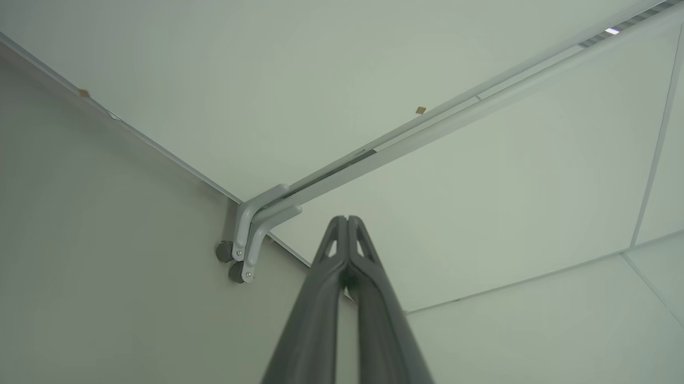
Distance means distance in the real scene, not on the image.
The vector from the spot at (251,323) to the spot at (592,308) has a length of 1151 mm.
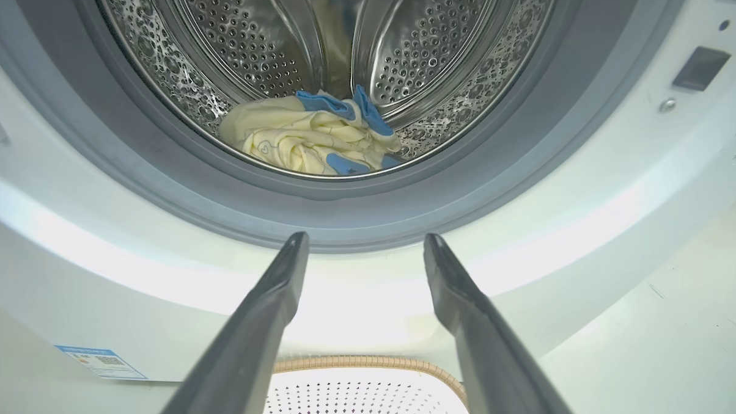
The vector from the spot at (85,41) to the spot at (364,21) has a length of 368 mm.
